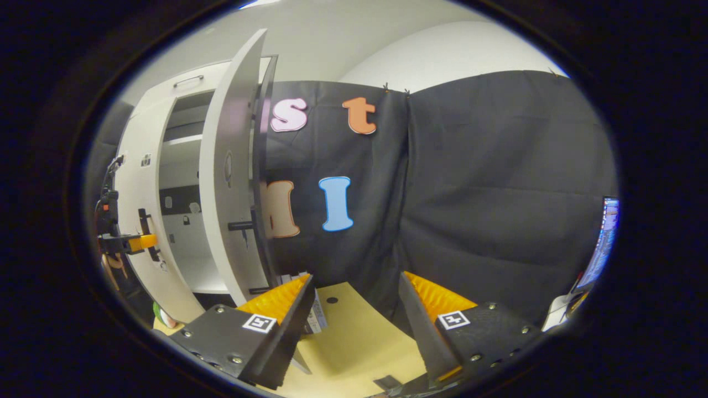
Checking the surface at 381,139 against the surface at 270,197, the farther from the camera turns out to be the surface at 381,139.
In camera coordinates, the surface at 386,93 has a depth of 68.5 cm.
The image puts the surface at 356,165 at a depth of 64.7 cm.
